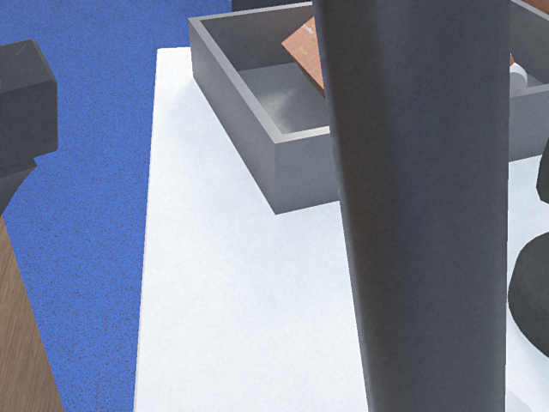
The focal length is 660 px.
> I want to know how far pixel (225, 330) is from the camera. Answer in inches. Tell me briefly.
Roughly 19.1 inches.
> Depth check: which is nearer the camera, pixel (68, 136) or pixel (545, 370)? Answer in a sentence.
That would be pixel (545, 370).
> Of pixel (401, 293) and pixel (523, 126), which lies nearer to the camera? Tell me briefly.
Pixel (401, 293), it seems.
